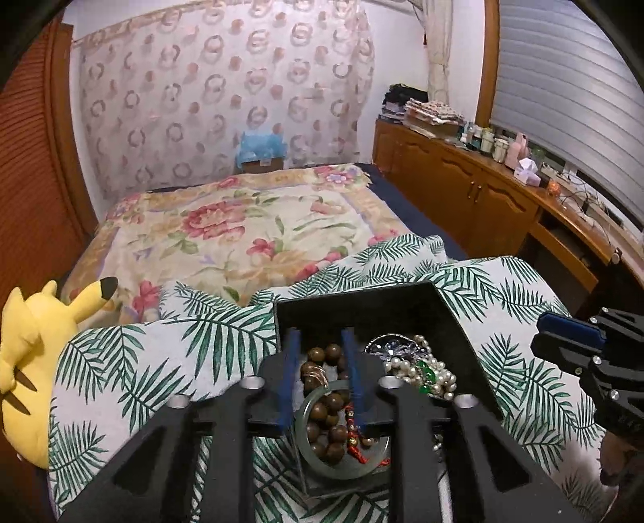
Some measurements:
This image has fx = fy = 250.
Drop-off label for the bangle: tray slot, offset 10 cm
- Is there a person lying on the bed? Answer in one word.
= No
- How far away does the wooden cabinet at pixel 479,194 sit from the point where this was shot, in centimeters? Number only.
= 110.6
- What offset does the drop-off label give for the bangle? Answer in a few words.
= 10 cm
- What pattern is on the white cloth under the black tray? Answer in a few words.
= Green palm and fern leaves
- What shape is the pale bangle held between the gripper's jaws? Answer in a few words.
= A round ring
